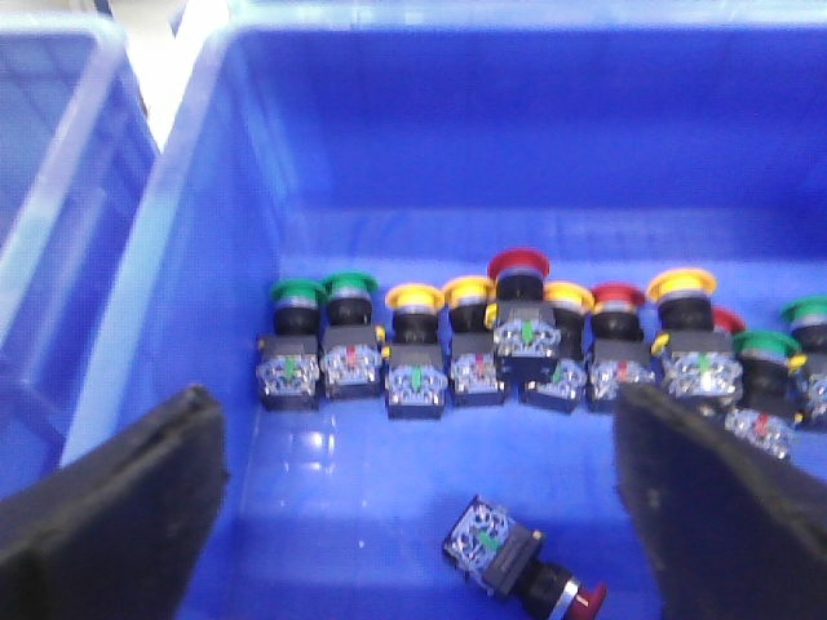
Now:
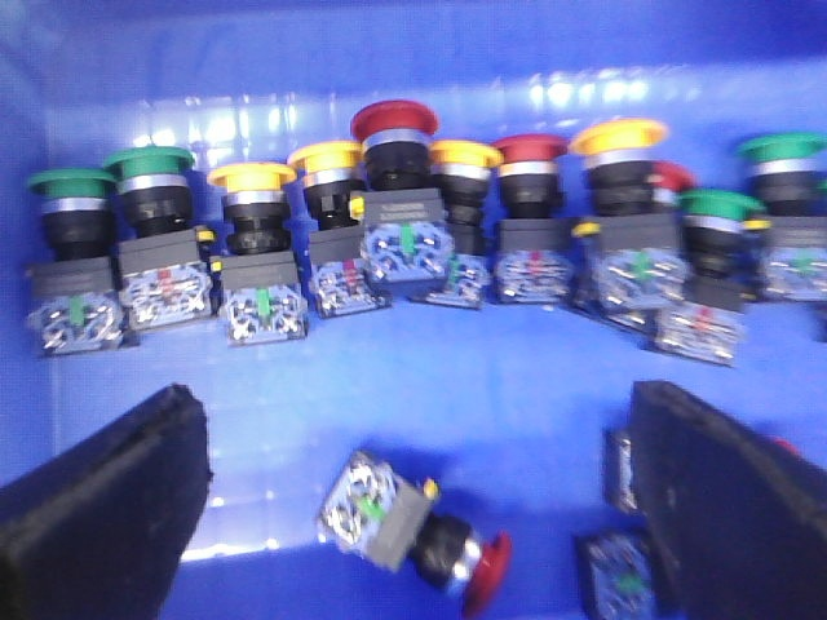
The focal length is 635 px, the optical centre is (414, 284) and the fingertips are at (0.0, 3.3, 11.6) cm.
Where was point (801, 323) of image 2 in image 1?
out of view
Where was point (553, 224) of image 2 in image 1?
[636, 344]
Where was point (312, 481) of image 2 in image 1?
[437, 531]
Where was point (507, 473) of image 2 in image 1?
[600, 548]
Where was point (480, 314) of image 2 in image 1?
[576, 420]
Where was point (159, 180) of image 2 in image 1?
[355, 293]
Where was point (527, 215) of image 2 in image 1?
[615, 337]
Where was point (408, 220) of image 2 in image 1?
[529, 318]
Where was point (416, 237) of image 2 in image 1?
[534, 330]
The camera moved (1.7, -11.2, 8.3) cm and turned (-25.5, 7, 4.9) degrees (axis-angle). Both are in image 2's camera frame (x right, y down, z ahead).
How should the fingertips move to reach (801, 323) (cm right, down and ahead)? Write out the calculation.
Same point in image 1: out of view, so can't triangulate
Depth ~ 30.9 cm
Right of the camera ~ 18.6 cm
Down from the camera ~ 1.9 cm
From the fingertips = (right, down, depth) - fingertips = (18.6, 1.9, 30.9) - (0.0, 3.3, 11.6) = (18.6, -1.4, 19.3) cm
If I closed now, would that point be between the fingertips? no
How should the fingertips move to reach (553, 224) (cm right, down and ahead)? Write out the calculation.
Same point in image 1: (636, 344)
Lens distortion: small
With the camera's turn undone = (636, 344) rotated by (25.5, -7, -4.9) degrees = (554, 38)
Parallax in y = 38 - 224 = -186 px
Pixels from centre = 38 - 284 = -246 px
Depth = (focal length * move down - pixels from centre * move ahead) / parallax = (635 * (-11.2) - (-246) * 8.3) / (-186) = (-7112 - (-2041.8)) / (-186) = -5070.2 / (-186) = 27.3 cm
Right of the camera = (x - centre x) * depth / focal length = (553 - 414) * 27.3 / 635 = 6.0 cm
Down from the camera = (y - centre y) * depth / focal length = (224 - 284) * 27.3 / 635 = -2.6 cm
From the fingertips = (right, down, depth) - fingertips = (6.0, -2.6, 27.3) - (0.0, 3.3, 11.6) = (6.0, -5.9, 15.7) cm
If I closed now, would that point be between the fingertips? no
